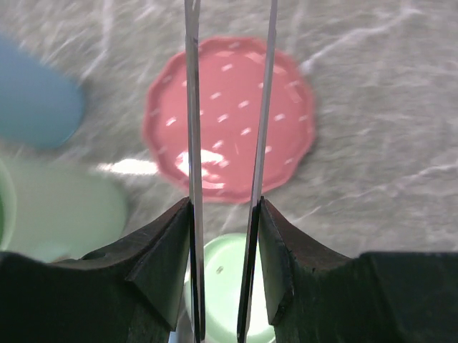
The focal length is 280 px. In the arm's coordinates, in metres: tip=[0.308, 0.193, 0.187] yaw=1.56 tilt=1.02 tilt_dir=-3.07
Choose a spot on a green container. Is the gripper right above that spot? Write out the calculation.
Green container: at (61, 212)
Going straight down, the gripper lands at: (251, 207)
Error right in the picture ≈ -0.151 m
Error up in the picture ≈ -0.007 m
Picture right, in the arm's axes = (cos(yaw), sin(yaw)) = (cos(1.56), sin(1.56)) = (0.011, 1.000)
Picture up, in the arm's axes = (-sin(yaw), cos(yaw)) = (-1.000, 0.011)
Move = error right * picture right + error up * picture up = -0.151 * (0.011, 1.000) + (-0.007) * (-1.000, 0.011) = (0.005, -0.151) m
New position = tip + move = (0.308, 0.193) + (0.005, -0.151) = (0.313, 0.042) m
Distance to move = sqrt(0.005^2 + (-0.151)^2) = 0.151 m
Lined up (within 0.02 m)? 0.151 >= 0.02, so no
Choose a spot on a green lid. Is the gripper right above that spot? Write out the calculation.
Green lid: at (225, 253)
Going straight down, the gripper lands at: (251, 207)
Error right in the picture ≈ -0.028 m
Error up in the picture ≈ -0.051 m
Picture right, in the arm's axes = (cos(yaw), sin(yaw)) = (cos(1.56), sin(1.56)) = (0.011, 1.000)
Picture up, in the arm's axes = (-sin(yaw), cos(yaw)) = (-1.000, 0.011)
Move = error right * picture right + error up * picture up = -0.028 * (0.011, 1.000) + (-0.051) * (-1.000, 0.011) = (0.051, -0.029) m
New position = tip + move = (0.308, 0.193) + (0.051, -0.029) = (0.359, 0.164) m
Distance to move = sqrt(0.051^2 + (-0.029)^2) = 0.059 m
Lined up (within 0.02 m)? 0.059 >= 0.02, so no
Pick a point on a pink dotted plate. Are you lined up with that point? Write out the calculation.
Pink dotted plate: at (231, 62)
Going straight down, the gripper lands at: (251, 207)
Error right in the picture ≈ -0.022 m
Error up in the picture ≈ 0.174 m
Picture right, in the arm's axes = (cos(yaw), sin(yaw)) = (cos(1.56), sin(1.56)) = (0.011, 1.000)
Picture up, in the arm's axes = (-sin(yaw), cos(yaw)) = (-1.000, 0.011)
Move = error right * picture right + error up * picture up = -0.022 * (0.011, 1.000) + 0.174 * (-1.000, 0.011) = (-0.174, -0.020) m
New position = tip + move = (0.308, 0.193) + (-0.174, -0.020) = (0.134, 0.173) m
Distance to move = sqrt((-0.174)^2 + (-0.020)^2) = 0.175 m
Lined up (within 0.02 m)? 0.175 >= 0.02, so no
